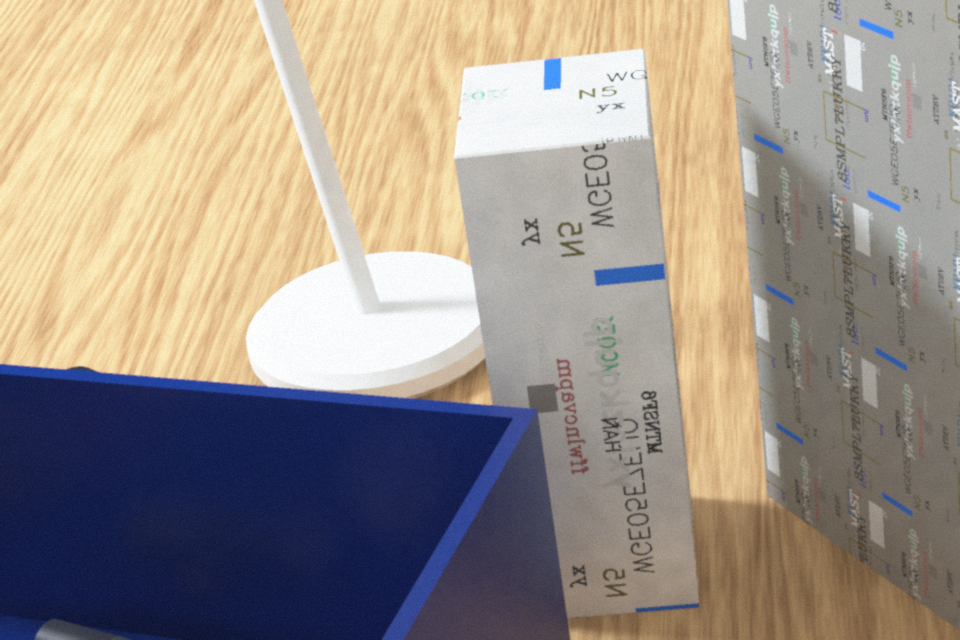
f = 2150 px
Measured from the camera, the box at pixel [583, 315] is 0.742m away.
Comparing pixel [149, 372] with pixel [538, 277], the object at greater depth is pixel [149, 372].
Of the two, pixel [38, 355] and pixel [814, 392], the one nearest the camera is pixel [814, 392].
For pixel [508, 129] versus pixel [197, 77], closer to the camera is pixel [508, 129].
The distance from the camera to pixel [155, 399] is 0.765m.
